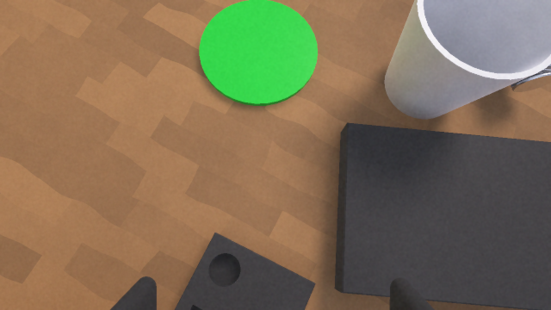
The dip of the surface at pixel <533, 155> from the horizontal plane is 0°.
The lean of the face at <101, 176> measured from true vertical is 90°.
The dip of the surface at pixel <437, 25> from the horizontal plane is 82°.
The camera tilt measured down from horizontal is 74°.
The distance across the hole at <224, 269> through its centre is 0.019 meters.
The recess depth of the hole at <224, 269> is 0.008 meters.
